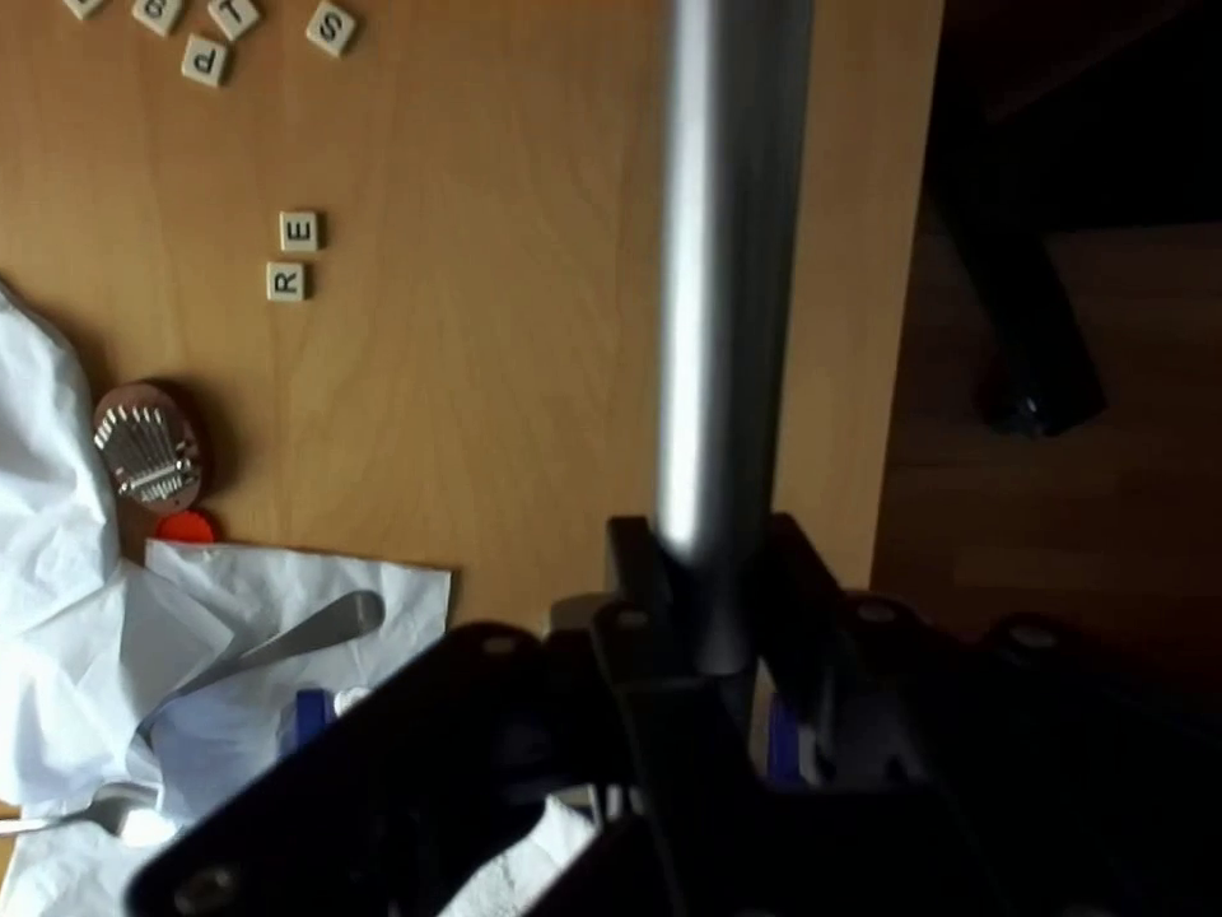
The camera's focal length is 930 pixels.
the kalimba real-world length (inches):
2.7
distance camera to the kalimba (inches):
18.8
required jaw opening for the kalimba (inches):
1.9
